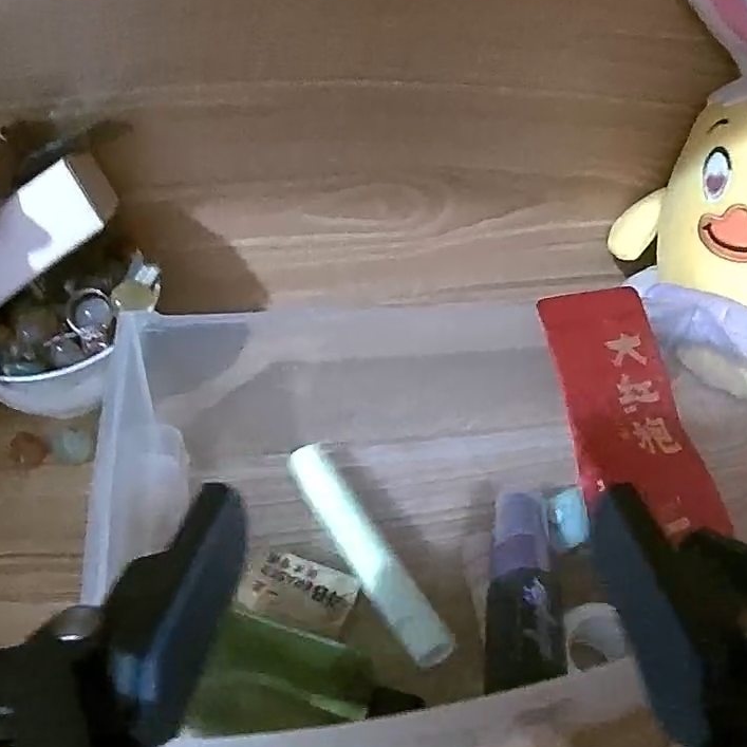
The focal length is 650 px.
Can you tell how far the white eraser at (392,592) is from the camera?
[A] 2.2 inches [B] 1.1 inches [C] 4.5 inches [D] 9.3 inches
[D] 9.3 inches
